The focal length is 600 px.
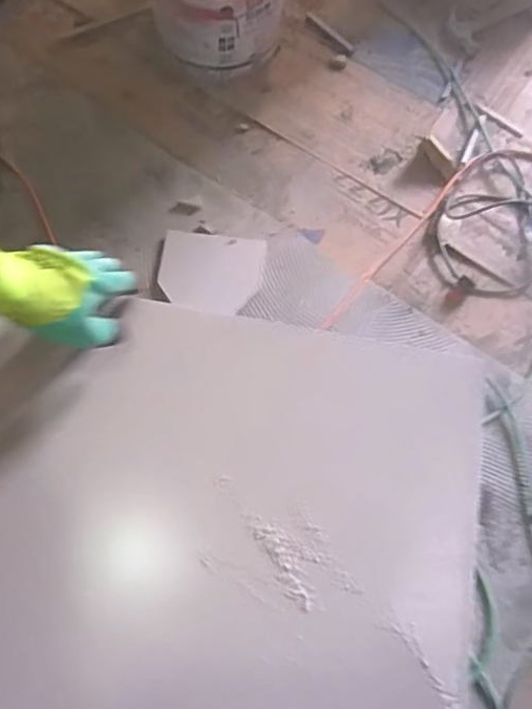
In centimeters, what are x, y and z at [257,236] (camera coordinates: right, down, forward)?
(-1.7, -21.5, 109.9)

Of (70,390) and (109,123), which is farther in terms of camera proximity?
(109,123)

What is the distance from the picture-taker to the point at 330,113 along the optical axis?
1190mm

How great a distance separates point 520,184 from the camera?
114.1cm

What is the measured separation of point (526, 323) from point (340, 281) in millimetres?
328

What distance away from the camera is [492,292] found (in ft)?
3.52

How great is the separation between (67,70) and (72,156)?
0.727 ft

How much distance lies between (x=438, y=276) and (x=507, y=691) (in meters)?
0.67

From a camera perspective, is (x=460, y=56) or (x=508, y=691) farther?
(x=460, y=56)

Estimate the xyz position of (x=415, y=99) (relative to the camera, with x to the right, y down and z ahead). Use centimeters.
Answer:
(29.6, -50.8, 121.3)

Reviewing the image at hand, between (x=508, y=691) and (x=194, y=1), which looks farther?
(x=194, y=1)

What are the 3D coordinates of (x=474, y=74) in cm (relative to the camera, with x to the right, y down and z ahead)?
(41.7, -55.9, 122.4)

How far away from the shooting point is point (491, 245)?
3.613ft

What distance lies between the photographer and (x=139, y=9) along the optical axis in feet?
4.13

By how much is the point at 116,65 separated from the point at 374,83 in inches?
20.94

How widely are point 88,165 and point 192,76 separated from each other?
0.28 metres

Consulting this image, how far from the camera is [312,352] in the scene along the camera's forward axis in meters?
0.64

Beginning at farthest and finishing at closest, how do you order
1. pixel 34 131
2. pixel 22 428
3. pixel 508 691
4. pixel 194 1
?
1. pixel 34 131
2. pixel 194 1
3. pixel 508 691
4. pixel 22 428

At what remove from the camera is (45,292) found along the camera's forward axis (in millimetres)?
493

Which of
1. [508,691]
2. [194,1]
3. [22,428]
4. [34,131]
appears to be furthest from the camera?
[34,131]

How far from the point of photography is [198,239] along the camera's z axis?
108.7 centimetres

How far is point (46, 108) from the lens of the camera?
1182 mm

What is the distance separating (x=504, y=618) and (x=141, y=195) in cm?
93.2
